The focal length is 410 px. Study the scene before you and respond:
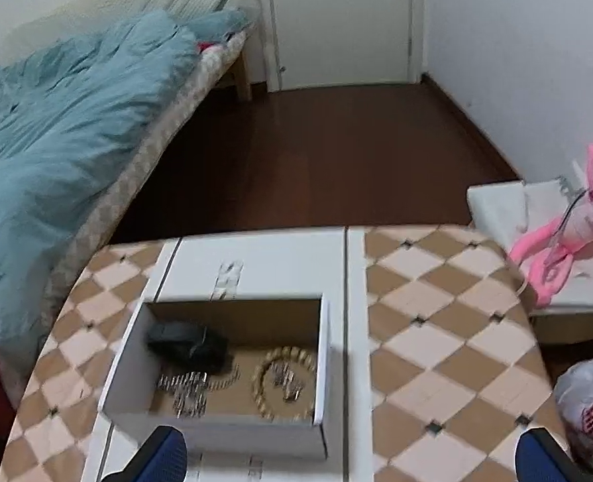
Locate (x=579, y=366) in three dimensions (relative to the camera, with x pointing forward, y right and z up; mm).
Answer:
(684, 596, -246)

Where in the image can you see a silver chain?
[191,389]

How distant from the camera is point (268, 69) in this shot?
2362mm

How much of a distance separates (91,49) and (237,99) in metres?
0.98

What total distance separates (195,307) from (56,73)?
5.984ft

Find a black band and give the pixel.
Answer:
[188,344]

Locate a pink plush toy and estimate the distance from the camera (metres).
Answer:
[579, 237], 0.760 metres

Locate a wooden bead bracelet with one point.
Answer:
(264, 389)

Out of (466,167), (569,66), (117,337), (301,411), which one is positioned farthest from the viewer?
(466,167)

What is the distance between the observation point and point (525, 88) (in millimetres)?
1145

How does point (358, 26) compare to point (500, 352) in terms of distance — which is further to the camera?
point (358, 26)

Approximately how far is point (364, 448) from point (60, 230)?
54.5 centimetres

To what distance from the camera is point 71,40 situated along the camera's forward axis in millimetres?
1600

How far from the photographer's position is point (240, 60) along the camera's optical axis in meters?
2.19

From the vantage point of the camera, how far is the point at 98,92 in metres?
0.88

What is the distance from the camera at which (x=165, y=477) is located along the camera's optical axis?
0.294 feet

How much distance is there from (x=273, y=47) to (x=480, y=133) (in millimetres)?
1334

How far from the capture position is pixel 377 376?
35.5 cm

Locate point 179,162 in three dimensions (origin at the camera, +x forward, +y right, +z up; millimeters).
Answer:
(1822, -542, 375)

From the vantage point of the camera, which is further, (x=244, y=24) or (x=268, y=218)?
(x=244, y=24)

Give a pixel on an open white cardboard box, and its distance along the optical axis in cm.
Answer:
(122, 359), 32.2 cm

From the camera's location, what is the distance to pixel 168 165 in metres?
1.82
